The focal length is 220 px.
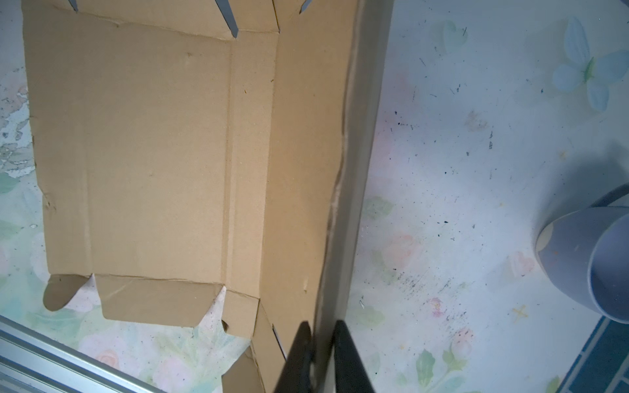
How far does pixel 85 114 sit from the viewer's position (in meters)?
0.240

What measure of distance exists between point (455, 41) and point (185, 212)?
1.270ft

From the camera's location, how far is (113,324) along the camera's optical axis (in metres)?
0.282

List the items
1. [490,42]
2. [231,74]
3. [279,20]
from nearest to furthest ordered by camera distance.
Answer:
[279,20] → [231,74] → [490,42]

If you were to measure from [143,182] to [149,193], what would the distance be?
0.013 meters

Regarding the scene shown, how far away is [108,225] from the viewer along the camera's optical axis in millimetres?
258

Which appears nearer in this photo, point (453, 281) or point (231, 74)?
point (231, 74)

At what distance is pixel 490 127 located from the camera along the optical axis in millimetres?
292

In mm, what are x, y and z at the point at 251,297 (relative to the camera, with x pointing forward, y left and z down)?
(286, 88, 111)

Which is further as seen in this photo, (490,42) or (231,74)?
(490,42)

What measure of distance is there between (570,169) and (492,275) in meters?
0.172

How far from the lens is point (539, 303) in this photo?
1.048 ft

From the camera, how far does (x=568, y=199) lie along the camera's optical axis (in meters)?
0.307

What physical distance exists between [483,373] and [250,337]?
1.109ft

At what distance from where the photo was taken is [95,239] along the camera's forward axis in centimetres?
25.9

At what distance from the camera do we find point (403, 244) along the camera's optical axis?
0.297 meters

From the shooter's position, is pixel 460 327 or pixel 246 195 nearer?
pixel 246 195

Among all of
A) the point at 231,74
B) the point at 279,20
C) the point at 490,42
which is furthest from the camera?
the point at 490,42

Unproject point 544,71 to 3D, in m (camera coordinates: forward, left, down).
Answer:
(0.290, -0.293, -0.165)

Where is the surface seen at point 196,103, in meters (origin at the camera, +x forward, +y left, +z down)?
(0.248, 0.138, -0.107)

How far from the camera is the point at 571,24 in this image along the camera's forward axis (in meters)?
0.287

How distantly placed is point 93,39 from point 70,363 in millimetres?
364

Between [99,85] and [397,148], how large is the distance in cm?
34.4
